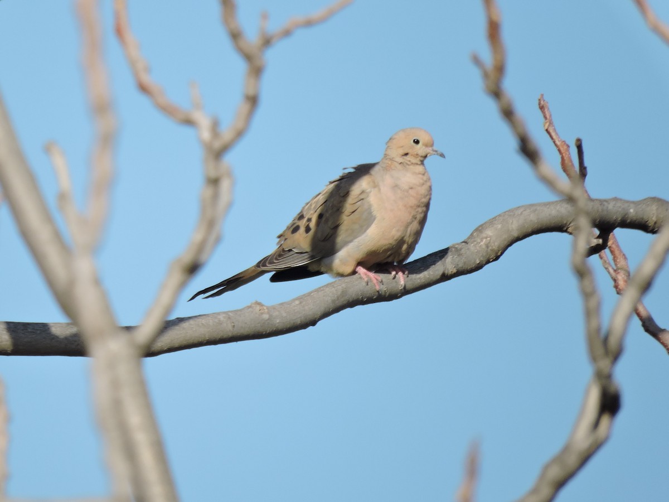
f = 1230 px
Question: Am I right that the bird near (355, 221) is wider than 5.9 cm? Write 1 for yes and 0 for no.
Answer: 1

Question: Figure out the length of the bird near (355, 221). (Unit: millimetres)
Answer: 297 mm

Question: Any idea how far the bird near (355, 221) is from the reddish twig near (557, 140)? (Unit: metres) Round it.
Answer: 0.23 m

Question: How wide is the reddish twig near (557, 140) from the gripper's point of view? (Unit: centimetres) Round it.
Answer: 1 cm

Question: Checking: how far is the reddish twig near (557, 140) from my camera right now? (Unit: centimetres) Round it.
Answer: 111 cm

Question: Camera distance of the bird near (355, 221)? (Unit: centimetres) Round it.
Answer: 123 cm

